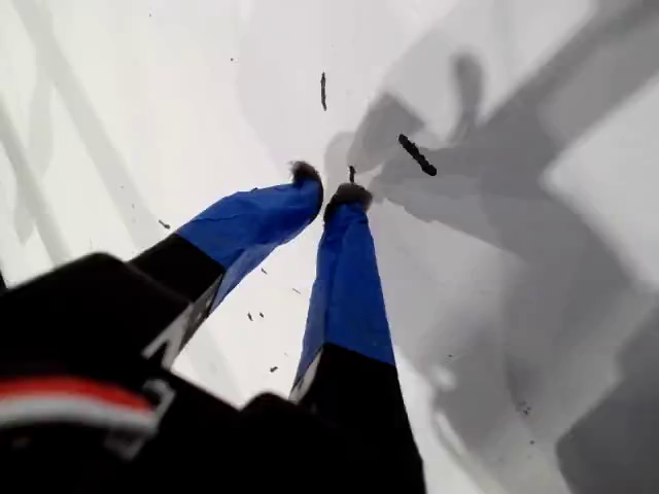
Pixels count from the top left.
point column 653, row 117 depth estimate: 11.2 centimeters
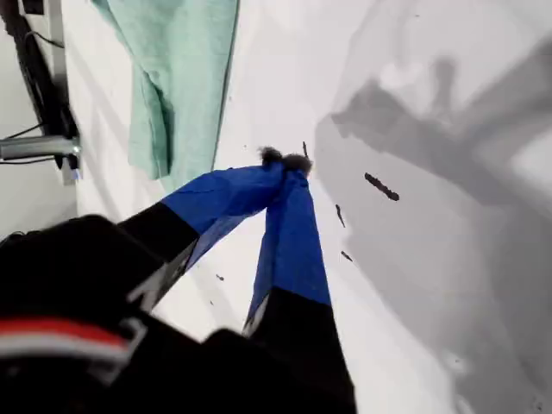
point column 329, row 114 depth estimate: 17.7 centimeters
